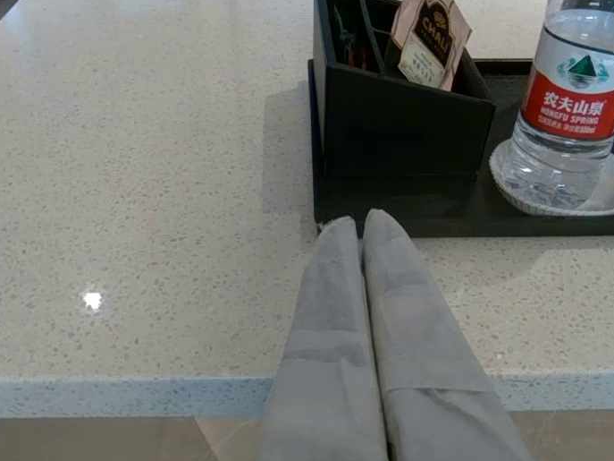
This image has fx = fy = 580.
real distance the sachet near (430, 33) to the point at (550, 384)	25.9 cm.
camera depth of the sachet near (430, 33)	43.4 cm.
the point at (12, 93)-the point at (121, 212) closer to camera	The point at (121, 212).
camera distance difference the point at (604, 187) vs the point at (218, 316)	7.5 cm.
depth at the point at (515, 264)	37.5 cm.
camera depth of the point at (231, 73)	59.3 cm.
